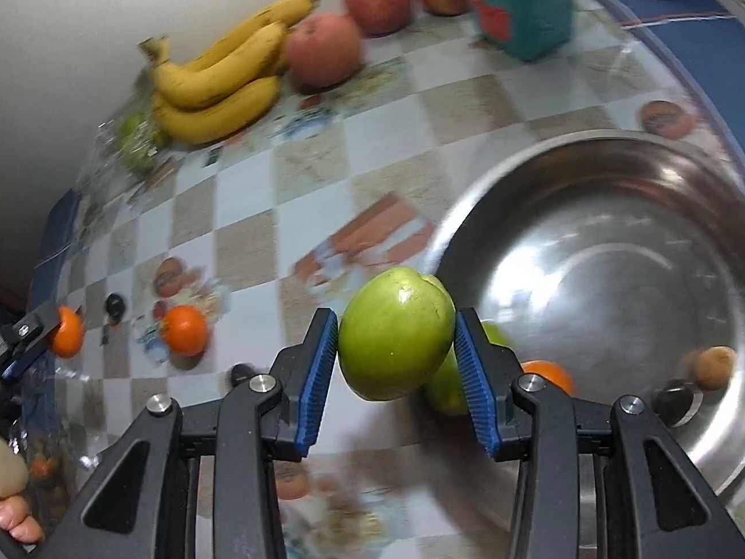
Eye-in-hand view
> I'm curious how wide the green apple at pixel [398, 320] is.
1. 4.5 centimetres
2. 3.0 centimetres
1.
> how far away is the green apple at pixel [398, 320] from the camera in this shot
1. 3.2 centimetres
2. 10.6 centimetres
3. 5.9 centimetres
2.
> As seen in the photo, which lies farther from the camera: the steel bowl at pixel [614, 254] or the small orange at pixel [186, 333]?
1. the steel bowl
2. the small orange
2.
